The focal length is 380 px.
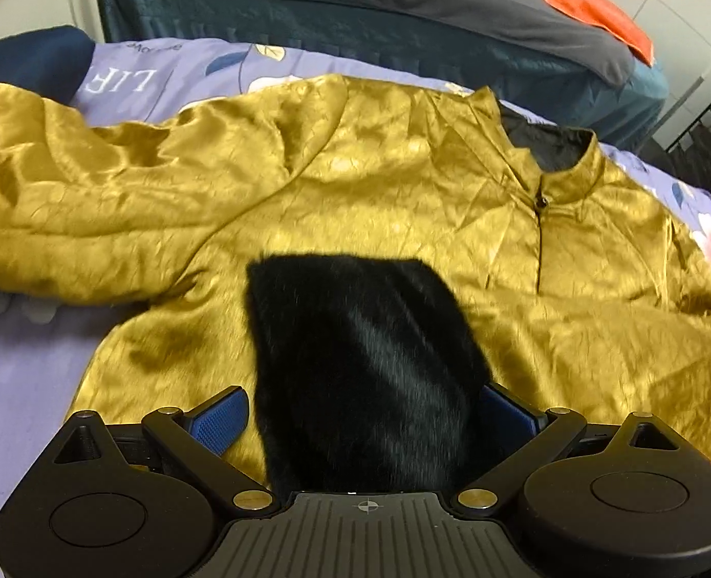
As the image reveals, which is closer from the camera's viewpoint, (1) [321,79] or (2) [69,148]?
(2) [69,148]

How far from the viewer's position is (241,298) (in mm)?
166

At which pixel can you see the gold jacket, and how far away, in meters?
[401,194], 0.230 meters

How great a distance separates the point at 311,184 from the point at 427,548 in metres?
0.199

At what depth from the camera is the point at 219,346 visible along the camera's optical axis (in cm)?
15.6

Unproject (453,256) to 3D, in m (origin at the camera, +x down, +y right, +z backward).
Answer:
(-0.019, 0.058, -0.221)

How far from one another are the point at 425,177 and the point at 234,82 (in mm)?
197

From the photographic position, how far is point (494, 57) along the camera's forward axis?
1.964ft

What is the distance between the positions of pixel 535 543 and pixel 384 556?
25mm

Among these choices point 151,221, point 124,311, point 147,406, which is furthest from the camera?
point 124,311

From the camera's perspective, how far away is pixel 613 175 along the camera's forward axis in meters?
0.294

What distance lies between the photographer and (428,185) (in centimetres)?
24.2

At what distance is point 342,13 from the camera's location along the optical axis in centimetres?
62.9

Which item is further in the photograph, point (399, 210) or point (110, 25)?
point (110, 25)

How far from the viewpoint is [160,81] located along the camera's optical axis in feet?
0.920

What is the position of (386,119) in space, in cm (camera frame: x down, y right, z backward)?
(-12.3, 2.2, -25.7)

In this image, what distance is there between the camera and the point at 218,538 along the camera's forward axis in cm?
4.9
